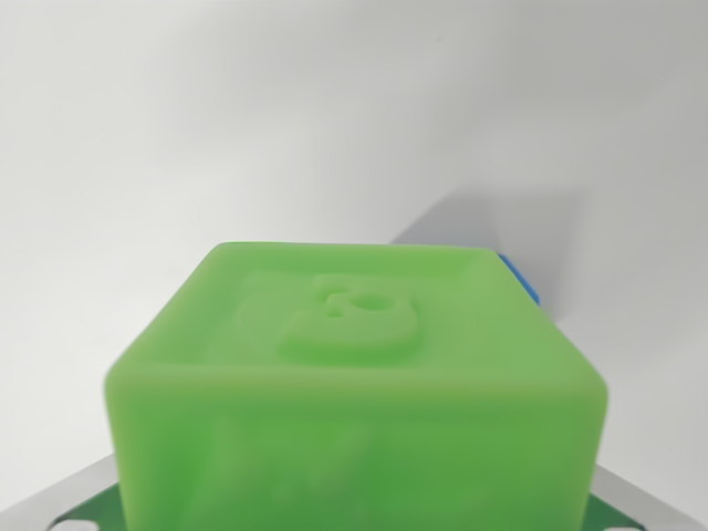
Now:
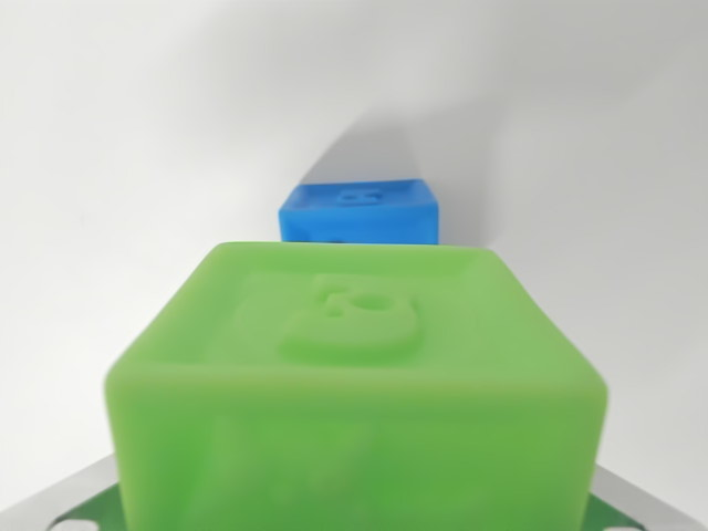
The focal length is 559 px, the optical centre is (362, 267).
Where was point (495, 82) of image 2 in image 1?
[579, 171]
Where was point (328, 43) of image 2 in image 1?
[425, 124]
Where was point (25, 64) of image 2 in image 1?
[131, 121]
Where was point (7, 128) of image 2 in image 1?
[105, 179]
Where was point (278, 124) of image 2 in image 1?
[368, 194]
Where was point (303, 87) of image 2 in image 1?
[397, 163]
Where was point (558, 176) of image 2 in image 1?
[629, 261]
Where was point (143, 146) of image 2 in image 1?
[237, 206]
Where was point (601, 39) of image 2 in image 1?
[684, 139]
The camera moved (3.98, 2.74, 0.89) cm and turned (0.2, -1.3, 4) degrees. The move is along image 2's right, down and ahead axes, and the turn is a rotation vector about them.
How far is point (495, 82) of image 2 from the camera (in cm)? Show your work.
Match in image 1: (579, 171)
Lens distortion: small
Corrected for the turn = (579, 171) rotated by (-0.2, 1.3, -4) degrees = (586, 157)
Shift in x = 586 - 495 = 91 px
Pixels from centre = 586 - 362 = 224 px
Depth = (focal length * move right - pixels from centre * move ahead) / shift = (559 * 3.98 - 224 * 0.89) / 91 = (2224.82 - 199.36) / 91 = 2025.46 / 91 = 22.3 cm
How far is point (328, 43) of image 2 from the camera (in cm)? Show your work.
Match in image 1: (425, 124)
Lens distortion: small
Corrected for the turn = (425, 124) rotated by (-0.2, 1.3, -4) degrees = (428, 121)
Shift in x = 428 - 328 = 100 px
Pixels from centre = 428 - 362 = 66 px
Depth = (focal length * move right - pixels from centre * move ahead) / shift = (559 * 3.98 - 66 * 0.89) / 100 = (2224.82 - 58.74) / 100 = 2166.08 / 100 = 21.7 cm
